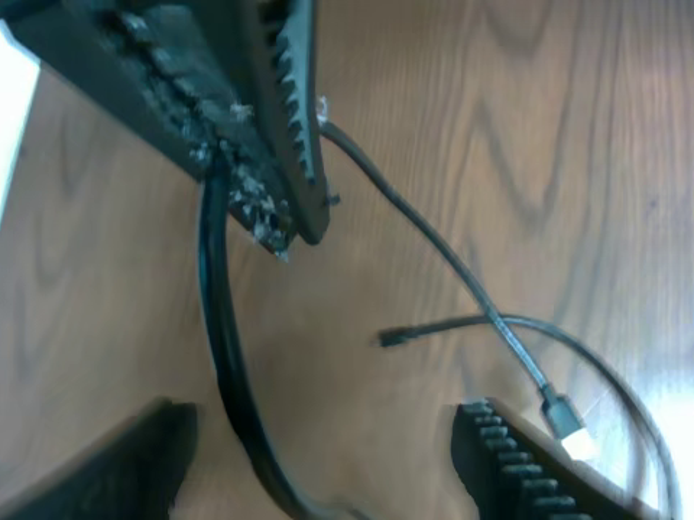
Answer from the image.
* **the spot at [268, 256] camera distance:** 40.9 cm
* **the spot at [560, 406] camera distance:** 31.5 cm
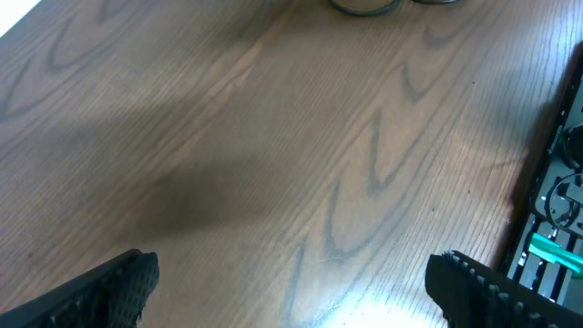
* **the spot at [263, 288] camera distance:** 33.4 cm
* **the spot at [342, 72] camera distance:** 41.8 cm
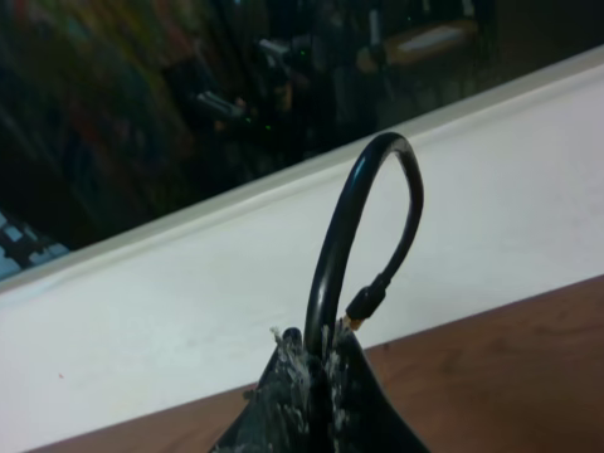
* **the spot at [263, 227] camera distance:** 66.2 cm
* **the spot at [307, 378] camera distance:** 7.2 cm
